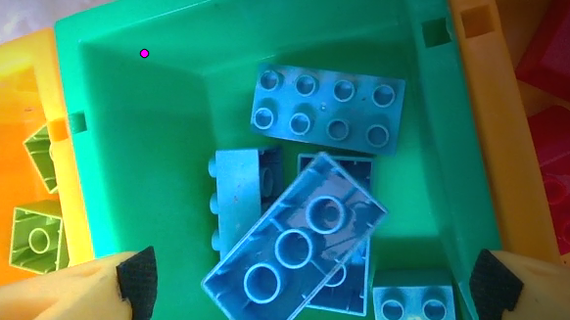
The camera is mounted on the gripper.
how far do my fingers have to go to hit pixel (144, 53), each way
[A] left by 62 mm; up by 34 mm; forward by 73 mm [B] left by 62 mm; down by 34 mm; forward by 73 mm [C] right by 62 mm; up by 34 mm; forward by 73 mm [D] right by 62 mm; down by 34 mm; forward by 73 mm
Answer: [A]
